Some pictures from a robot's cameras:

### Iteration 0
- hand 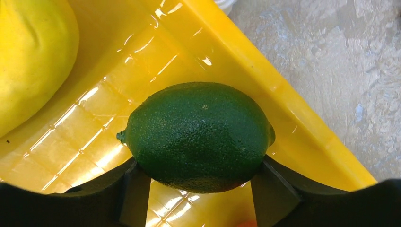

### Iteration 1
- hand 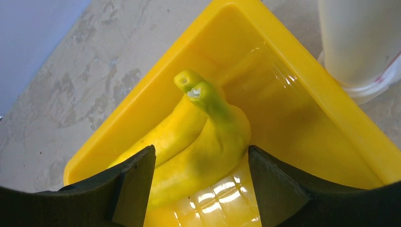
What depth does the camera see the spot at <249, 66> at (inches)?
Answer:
6.9
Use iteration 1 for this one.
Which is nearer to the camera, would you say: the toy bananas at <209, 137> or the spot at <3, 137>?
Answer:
toy bananas at <209, 137>
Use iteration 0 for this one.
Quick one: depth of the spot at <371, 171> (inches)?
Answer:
7.2
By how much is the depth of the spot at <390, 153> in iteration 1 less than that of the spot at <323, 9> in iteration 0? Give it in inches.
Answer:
3.3
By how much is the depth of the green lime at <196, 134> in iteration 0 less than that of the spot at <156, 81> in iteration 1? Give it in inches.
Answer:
2.6
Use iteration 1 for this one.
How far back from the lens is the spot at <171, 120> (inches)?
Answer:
6.2
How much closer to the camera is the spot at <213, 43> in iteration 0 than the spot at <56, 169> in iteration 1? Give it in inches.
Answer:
10.0
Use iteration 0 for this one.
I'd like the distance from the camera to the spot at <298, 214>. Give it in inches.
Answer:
2.6
